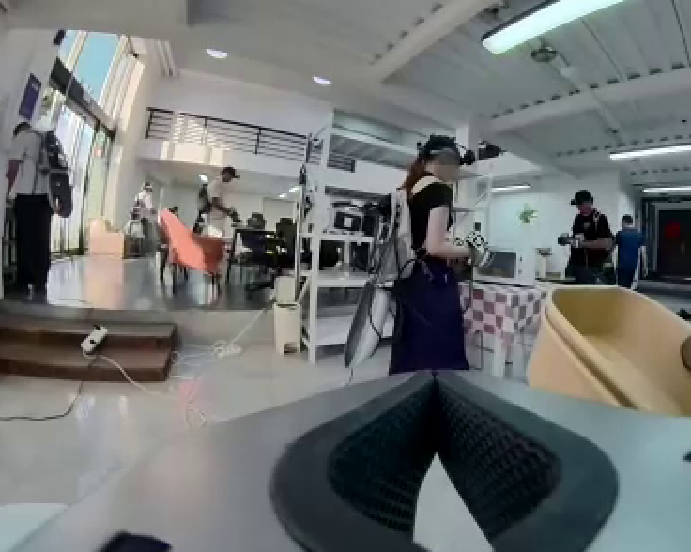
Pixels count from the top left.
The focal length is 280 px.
Question: How far is pixel (254, 314) from me, looking through this camera, in metres? No need to be exact. Leave out the unit.
Answer: 2.7

Question: Of pixel (305, 8) and pixel (492, 121), is the latter farther from the camera?
Answer: Yes.

Question: Guess how far pixel (476, 40) is from the lens. In metres, please. No need to be exact. Leave out the unit.
Answer: 1.8

Question: How far is pixel (517, 57) away from pixel (254, 314), in metres? No need to be exact. Leave out the unit.
Answer: 3.5

Question: Need depth of pixel (417, 207) from the camera. In metres, please. No need to be exact. Leave out the unit.
Answer: 1.1

Question: depth from camera for pixel (258, 363)
In metres, please. No need to be exact. Leave out the unit.
Answer: 2.3

